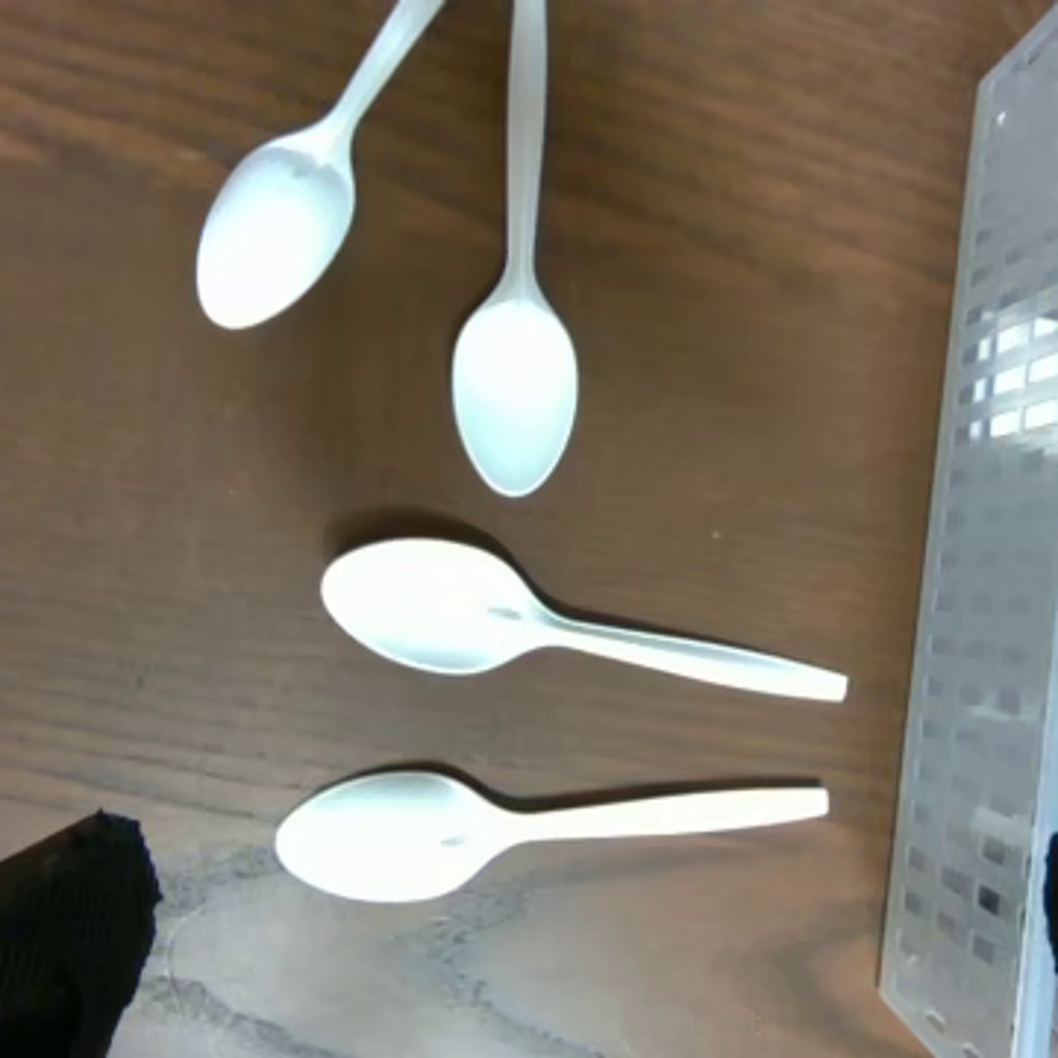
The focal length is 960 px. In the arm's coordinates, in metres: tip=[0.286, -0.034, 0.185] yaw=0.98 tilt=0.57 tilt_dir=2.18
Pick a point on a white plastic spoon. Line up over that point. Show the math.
White plastic spoon: at (277, 221)
Going straight down, the gripper lands at: (434, 689)
Offset right in the picture ≈ -0.049 m
Offset up in the picture ≈ 0.134 m
Picture right, in the arm's axes = (cos(yaw), sin(yaw)) = (cos(0.98), sin(0.98)) = (0.557, 0.830)
Picture up, in the arm's axes = (-sin(yaw), cos(yaw)) = (-0.830, 0.557)
Move = offset right × picture right + offset up × picture up = -0.049 × (0.557, 0.830) + 0.134 × (-0.830, 0.557) = (-0.139, 0.034) m
New position = tip + move = (0.286, -0.034) + (-0.139, 0.034) = (0.147, 0.000) m
Length of the move = √((-0.139)² + 0.034²) = 0.143 m
Lined up before moving (within 0.02 m)? 0.143 ≥ 0.02, so no
